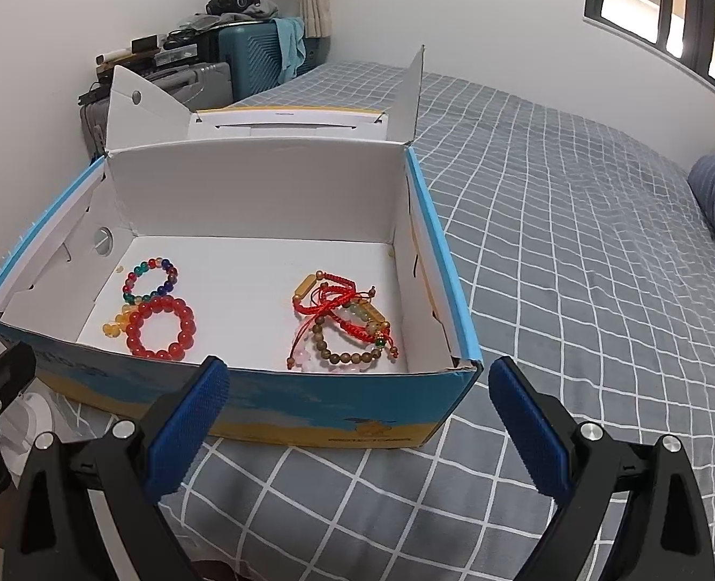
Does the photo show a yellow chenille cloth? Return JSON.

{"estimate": false}

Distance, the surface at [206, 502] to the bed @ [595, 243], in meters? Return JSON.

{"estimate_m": 0.582}

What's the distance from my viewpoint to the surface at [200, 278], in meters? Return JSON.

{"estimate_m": 0.313}

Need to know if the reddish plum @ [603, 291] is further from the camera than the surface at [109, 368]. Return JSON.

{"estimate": null}

